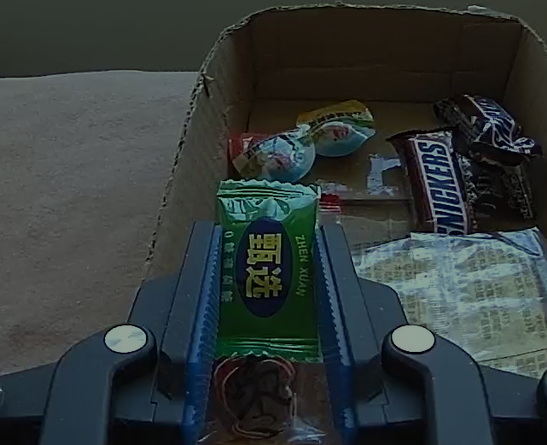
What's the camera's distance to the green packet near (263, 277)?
12.0 cm
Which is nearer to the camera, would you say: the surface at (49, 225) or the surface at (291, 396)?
The surface at (291, 396)
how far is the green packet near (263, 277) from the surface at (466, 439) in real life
6.4 cm
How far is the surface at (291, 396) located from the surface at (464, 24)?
21.2 cm
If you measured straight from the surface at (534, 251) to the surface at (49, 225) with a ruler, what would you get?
23.7 cm
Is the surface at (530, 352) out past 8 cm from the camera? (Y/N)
Y
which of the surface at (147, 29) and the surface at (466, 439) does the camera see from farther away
The surface at (147, 29)
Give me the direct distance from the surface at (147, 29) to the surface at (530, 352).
72.5 cm
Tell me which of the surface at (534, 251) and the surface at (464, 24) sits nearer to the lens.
The surface at (534, 251)
